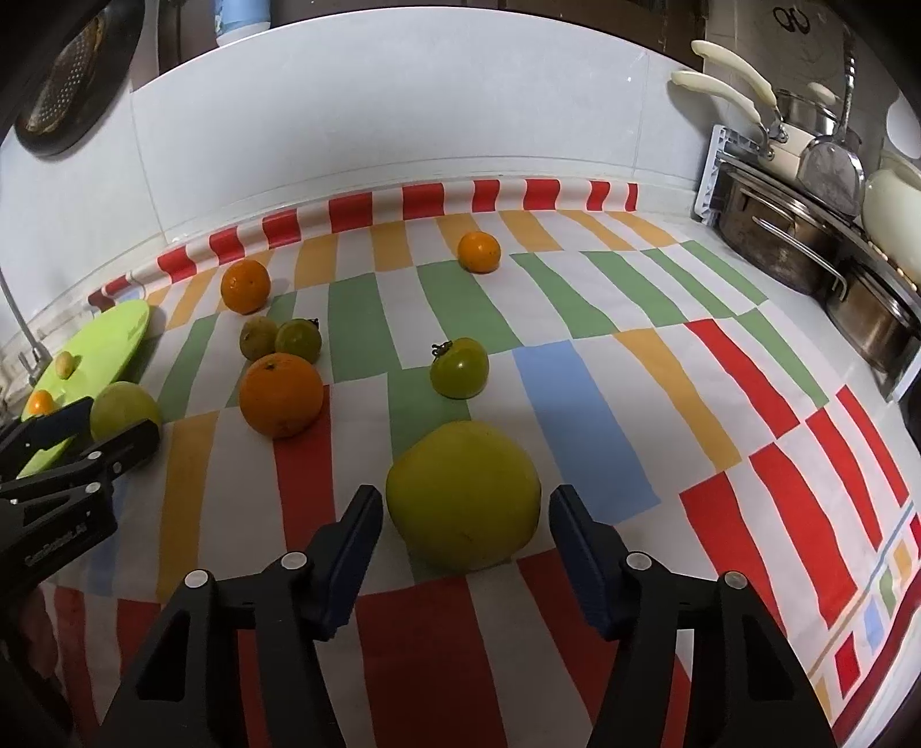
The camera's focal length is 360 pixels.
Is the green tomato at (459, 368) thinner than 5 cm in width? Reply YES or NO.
YES.
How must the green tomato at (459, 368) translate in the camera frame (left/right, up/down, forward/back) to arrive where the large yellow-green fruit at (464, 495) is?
Right: 0.2 cm, then down: 4.0 cm, then back: 6.6 cm.
